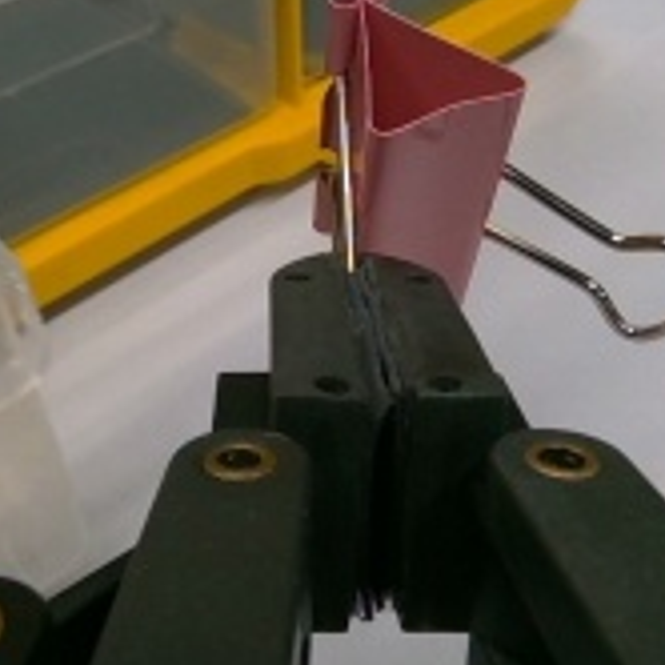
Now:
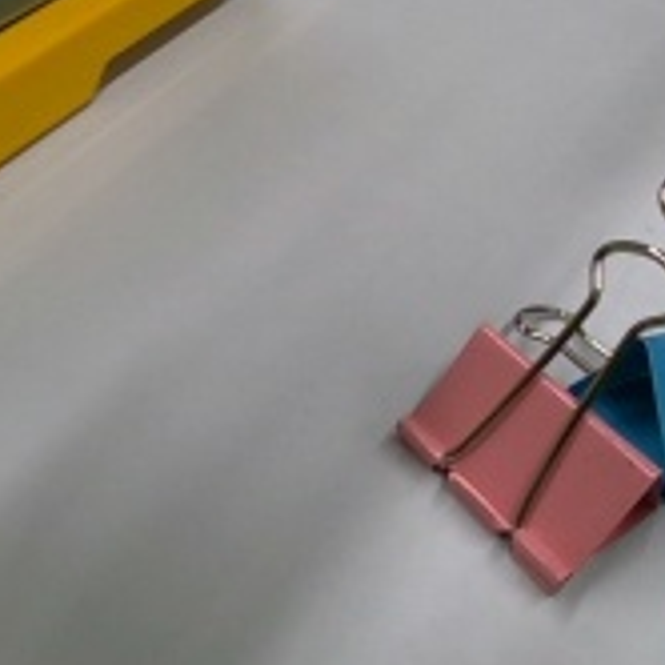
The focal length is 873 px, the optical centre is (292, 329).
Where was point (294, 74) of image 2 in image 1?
[613, 106]
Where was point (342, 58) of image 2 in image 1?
[654, 97]
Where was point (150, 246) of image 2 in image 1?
[503, 227]
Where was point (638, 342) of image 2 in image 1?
out of view
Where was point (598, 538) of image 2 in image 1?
out of view
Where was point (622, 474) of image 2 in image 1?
out of view
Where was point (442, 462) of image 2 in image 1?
out of view
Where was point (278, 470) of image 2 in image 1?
[627, 407]
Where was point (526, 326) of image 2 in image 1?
out of view
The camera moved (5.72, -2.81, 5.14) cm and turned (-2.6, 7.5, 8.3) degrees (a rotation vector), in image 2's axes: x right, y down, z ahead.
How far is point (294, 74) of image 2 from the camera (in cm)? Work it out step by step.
In image 1: (613, 106)
Lens distortion: small
Without the rotation = (613, 106) rotated by (2.6, -7.5, -8.3) degrees = (455, 37)
Shift in x = 455 - 294 = 161 px
Pixels from centre = 455 - 292 = 163 px
Depth = (focal length · move right - pixels from centre · move ahead) / shift = (873 · 5.72 - 163 · 5.14) / 161 = (4993.56 - 837.82) / 161 = 4155.74 / 161 = 25.8 cm
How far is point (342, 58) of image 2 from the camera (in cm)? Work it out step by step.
In image 1: (654, 97)
Lens distortion: small
Without the rotation = (654, 97) rotated by (2.6, -7.5, -8.3) degrees = (492, 24)
Shift in x = 492 - 342 = 150 px
Pixels from centre = 492 - 292 = 200 px
Depth = (focal length · move right - pixels from centre · move ahead) / shift = (873 · 5.72 - 200 · 5.14) / 150 = (4993.56 - 1028) / 150 = 3965.56 / 150 = 26.4 cm
